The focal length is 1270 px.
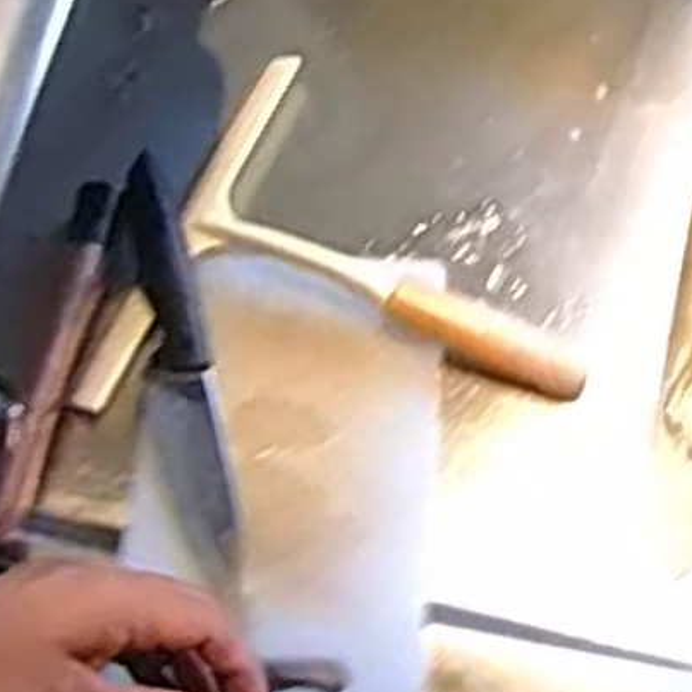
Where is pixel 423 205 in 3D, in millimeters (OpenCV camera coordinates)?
(43, -77, 704)

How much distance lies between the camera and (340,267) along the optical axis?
0.676m

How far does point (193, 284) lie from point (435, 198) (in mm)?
141

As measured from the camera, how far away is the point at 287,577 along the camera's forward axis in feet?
1.984

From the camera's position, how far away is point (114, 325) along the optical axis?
0.674 meters

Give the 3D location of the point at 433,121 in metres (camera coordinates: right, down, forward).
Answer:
(0.050, -0.127, 0.726)

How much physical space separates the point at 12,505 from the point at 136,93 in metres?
0.244

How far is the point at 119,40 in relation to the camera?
74.4 cm

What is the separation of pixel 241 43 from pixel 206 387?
217mm

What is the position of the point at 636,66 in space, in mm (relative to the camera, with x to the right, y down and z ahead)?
(164, -158, 718)

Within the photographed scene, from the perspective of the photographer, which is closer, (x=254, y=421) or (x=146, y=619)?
(x=146, y=619)

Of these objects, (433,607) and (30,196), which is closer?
(433,607)

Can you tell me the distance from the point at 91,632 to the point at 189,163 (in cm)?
31.9

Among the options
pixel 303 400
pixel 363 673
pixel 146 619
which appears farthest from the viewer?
pixel 303 400

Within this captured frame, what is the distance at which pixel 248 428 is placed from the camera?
0.642 m

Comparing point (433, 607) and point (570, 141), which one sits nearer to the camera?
point (433, 607)

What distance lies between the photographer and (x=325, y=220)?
706 mm

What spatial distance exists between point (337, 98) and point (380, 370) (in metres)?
0.179

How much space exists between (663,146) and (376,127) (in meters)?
0.161

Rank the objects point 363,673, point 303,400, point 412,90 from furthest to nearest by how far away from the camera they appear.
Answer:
point 412,90
point 303,400
point 363,673

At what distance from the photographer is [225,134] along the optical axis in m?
0.719

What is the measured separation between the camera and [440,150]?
71.3 centimetres

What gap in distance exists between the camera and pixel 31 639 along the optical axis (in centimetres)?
46.5
